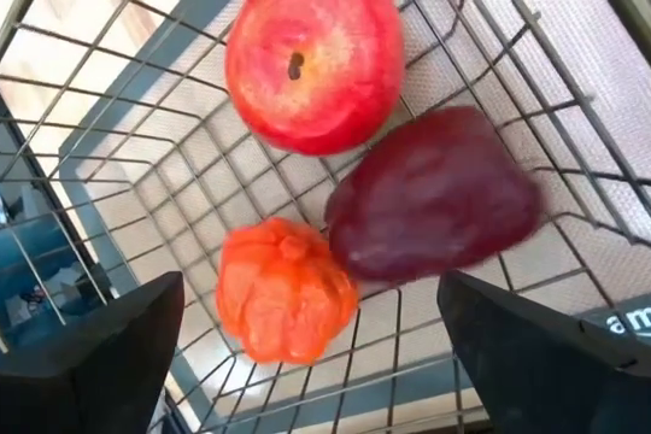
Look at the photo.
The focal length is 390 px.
1. Looking at the frame, which way is the red apple from the wrinkled orange-red fruit near 286,295, up or down?
up
2. Assess: does a 8 centimeters forward motion of the gripper leave the fingertips short of the red apple?
no
